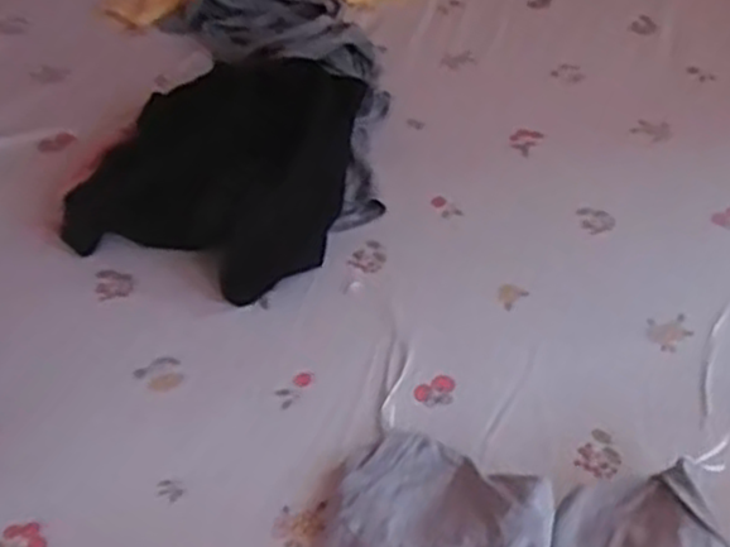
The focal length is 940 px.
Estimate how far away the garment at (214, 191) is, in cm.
77.5
